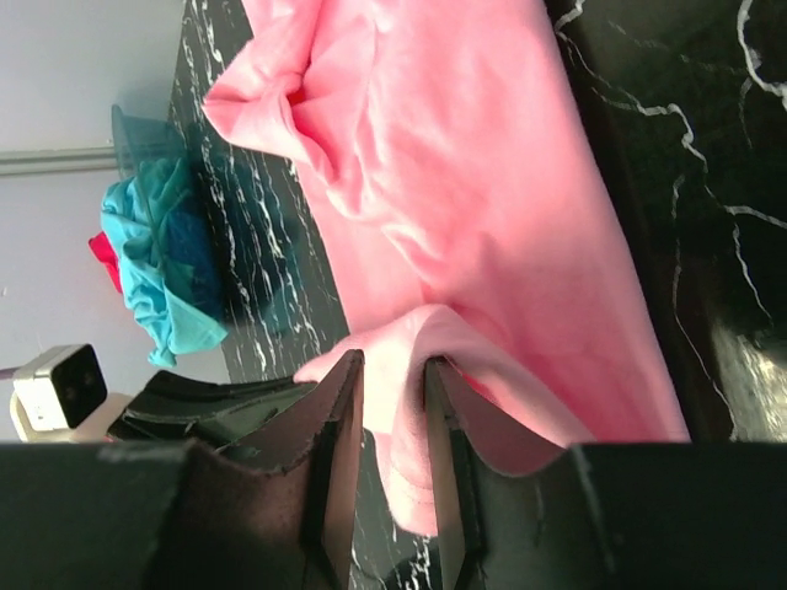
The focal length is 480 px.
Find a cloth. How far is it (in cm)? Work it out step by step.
Location: (138, 205)
Edge pixels: (139, 171), (181, 353)
Apparent span = sqrt((181 - 139)^2 + (353 - 171)^2) = 187 px
True span ≈ 25.8 cm
Depth = focal length * true span / apparent span = 480 * 25.8 / 187 = 66.2 cm
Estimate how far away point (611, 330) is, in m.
0.165
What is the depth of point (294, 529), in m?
0.056
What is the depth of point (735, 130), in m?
0.128
